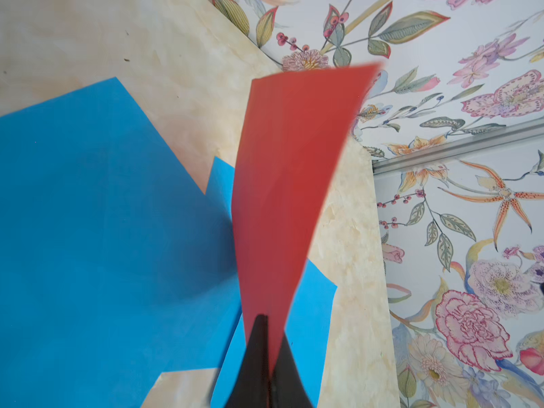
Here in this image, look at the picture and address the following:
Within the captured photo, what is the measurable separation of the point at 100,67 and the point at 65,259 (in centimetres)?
14.0

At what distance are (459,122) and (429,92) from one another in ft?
0.53

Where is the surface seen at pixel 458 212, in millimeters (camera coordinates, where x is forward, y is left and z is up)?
(610, -493, -21)

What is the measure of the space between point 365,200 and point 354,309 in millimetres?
262

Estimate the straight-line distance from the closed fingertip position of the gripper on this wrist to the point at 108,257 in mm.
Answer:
137

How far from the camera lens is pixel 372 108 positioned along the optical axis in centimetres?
48.8

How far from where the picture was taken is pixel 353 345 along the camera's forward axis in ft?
1.39

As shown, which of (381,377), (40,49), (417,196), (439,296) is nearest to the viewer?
(40,49)

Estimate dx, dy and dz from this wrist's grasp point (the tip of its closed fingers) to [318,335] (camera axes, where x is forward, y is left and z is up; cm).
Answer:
(25.1, -7.0, -13.5)

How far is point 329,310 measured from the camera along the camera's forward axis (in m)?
0.38

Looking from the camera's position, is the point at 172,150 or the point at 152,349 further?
the point at 172,150

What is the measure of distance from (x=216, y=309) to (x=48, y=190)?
16.0 cm

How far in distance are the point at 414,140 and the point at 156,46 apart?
2.082 feet

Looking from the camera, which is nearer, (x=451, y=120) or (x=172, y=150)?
(x=172, y=150)

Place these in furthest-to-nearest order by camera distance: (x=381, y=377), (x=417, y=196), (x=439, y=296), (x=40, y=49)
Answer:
(x=417, y=196), (x=439, y=296), (x=381, y=377), (x=40, y=49)

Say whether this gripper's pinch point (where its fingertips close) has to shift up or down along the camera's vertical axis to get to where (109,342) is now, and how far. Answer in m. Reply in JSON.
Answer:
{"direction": "down", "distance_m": 0.042}

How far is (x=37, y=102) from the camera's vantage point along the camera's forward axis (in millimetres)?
148

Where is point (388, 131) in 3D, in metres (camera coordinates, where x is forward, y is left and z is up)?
(0.572, -0.291, 0.171)

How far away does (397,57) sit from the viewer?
0.37 metres

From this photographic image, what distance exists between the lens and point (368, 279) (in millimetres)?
525

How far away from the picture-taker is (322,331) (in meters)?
0.36

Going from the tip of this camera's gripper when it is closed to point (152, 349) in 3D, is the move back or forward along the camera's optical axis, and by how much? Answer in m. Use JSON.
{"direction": "forward", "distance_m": 0.082}

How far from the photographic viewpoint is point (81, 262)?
153 millimetres

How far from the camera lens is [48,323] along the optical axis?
0.452 ft

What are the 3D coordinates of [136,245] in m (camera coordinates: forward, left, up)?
(0.180, 0.107, -0.031)

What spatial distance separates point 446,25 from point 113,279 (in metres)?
0.48
